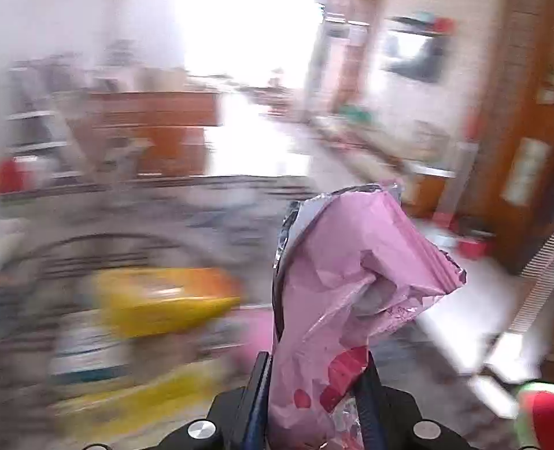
(1) What's the range from the camera to point (355,88)?
Solution: 398 cm
(2) please estimate depth for point (79,114)
Solution: 107 cm
(3) How far away from the viewer does point (451,328) sit?
Solution: 155 cm
(4) Tell me: point (498,250) or point (242,103), which is nearer the camera?
Solution: Point (498,250)
(5) Need depth of point (51,41) from the camera.
Solution: 123 cm
(6) Point (498,250) is how far from point (440,271)?
Solution: 260 cm
